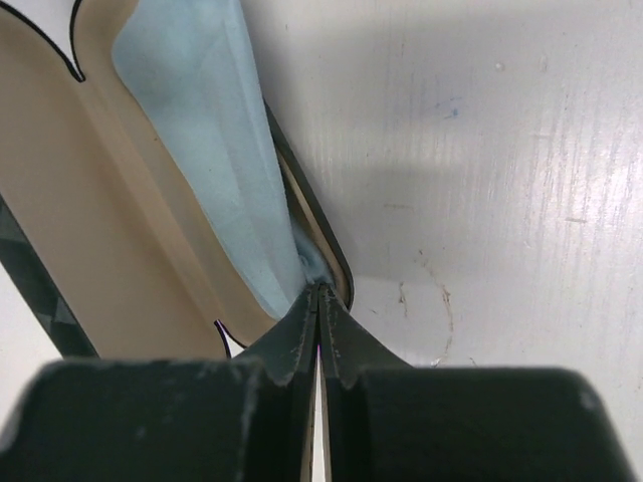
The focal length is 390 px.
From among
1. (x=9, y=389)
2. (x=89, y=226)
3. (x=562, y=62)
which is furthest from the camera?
(x=9, y=389)

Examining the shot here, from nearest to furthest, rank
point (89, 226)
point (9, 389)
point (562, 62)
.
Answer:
point (562, 62) → point (89, 226) → point (9, 389)

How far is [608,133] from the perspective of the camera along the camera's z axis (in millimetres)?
124

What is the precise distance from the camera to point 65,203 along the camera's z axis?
0.143 m

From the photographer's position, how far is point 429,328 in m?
0.156

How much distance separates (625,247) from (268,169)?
124mm

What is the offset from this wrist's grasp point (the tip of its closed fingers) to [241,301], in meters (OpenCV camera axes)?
(-0.033, 0.008, 0.019)

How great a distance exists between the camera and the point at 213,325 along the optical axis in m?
0.174

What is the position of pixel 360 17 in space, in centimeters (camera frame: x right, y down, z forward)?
(1.4, -8.2, 14.2)

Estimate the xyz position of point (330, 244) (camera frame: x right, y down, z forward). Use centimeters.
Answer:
(0.3, 0.1, 15.7)

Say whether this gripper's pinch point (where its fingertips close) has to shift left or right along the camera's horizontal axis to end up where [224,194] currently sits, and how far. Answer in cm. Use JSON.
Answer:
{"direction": "left", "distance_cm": 3.7}

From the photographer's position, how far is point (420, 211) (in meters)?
0.148

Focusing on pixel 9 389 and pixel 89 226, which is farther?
pixel 9 389

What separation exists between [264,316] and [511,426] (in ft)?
0.466

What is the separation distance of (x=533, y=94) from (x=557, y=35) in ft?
0.060

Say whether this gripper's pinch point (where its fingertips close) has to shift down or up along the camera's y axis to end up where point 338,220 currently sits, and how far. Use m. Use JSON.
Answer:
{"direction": "up", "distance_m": 0.027}

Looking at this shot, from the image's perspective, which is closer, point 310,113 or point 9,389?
point 310,113

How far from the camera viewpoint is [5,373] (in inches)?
10.10

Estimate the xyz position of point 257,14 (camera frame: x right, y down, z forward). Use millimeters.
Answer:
(-26, -90, 154)

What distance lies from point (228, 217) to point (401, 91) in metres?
0.081

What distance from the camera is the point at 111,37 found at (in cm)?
14.9

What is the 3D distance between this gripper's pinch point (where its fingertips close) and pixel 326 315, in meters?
0.041

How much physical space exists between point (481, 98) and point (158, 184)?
0.129m

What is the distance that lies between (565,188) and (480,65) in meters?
0.050

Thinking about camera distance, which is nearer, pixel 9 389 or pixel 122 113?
pixel 122 113

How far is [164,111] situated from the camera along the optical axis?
0.154 metres

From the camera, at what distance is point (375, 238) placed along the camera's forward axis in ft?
0.511
